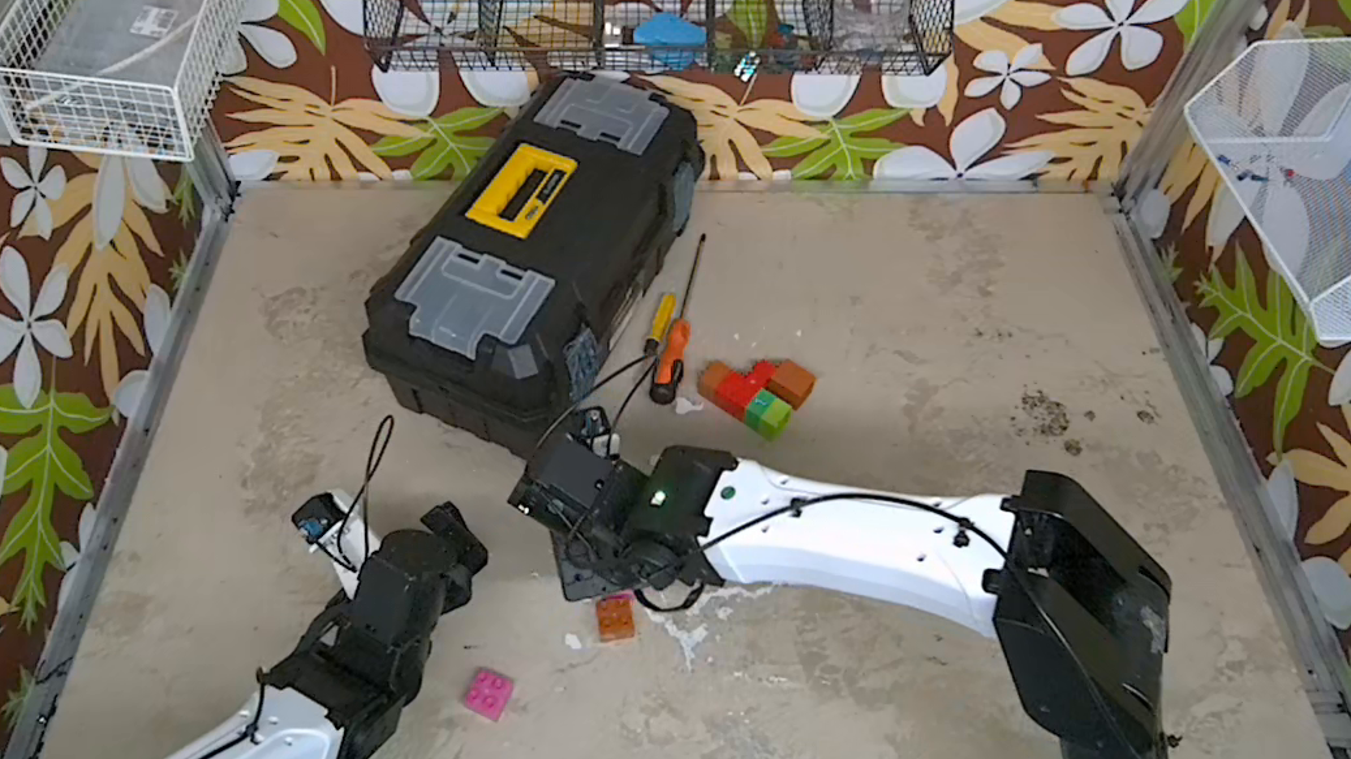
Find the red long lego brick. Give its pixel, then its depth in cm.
(738, 389), 102.4 cm
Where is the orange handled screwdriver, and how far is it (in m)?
(674, 348), 1.057 m
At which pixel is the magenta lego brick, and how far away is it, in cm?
(487, 693), 82.5 cm
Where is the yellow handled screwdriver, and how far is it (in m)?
(665, 311), 1.092 m
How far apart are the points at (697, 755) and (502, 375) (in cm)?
36.6
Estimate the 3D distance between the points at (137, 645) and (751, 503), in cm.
63.8
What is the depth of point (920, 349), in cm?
107.7
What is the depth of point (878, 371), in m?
1.062
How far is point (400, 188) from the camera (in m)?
1.276
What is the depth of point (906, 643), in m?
0.871
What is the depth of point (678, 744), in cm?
81.9
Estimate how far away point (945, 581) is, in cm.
49.5
